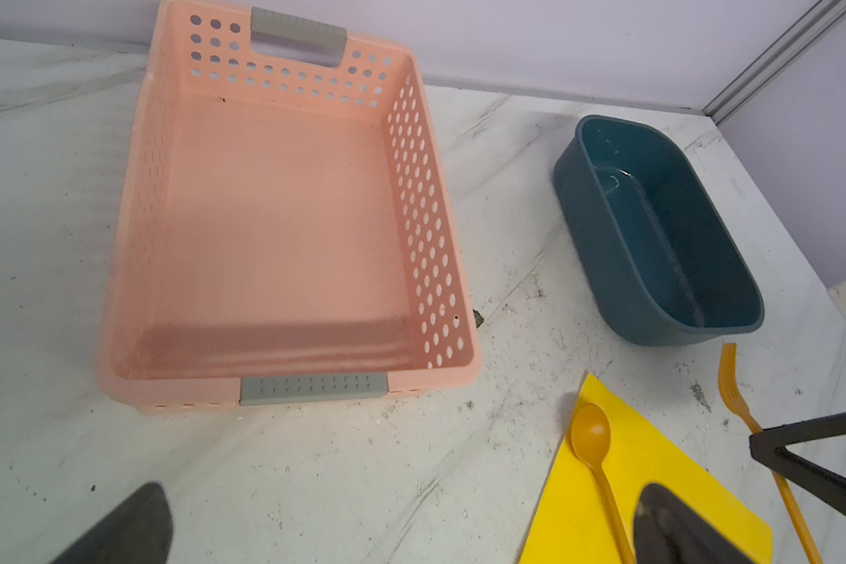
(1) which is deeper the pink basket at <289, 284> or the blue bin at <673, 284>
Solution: The blue bin
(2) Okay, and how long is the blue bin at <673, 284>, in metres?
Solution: 0.250 metres
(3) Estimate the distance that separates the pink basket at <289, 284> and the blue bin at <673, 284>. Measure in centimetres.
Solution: 42.3 centimetres
